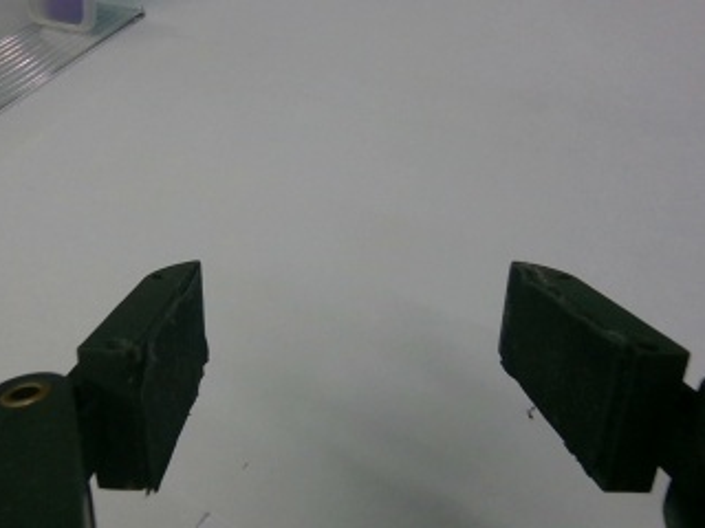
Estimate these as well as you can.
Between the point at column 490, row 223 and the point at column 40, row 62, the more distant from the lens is the point at column 40, row 62.
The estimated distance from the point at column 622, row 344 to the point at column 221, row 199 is 18.7 cm.
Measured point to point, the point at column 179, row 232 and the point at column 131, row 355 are 15.8 cm apart.
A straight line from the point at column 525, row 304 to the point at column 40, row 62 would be 38.2 cm long.
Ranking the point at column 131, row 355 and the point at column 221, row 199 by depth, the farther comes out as the point at column 221, row 199.
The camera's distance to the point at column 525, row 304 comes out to 9.8 cm.
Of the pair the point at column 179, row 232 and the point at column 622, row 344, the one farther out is the point at column 179, row 232.
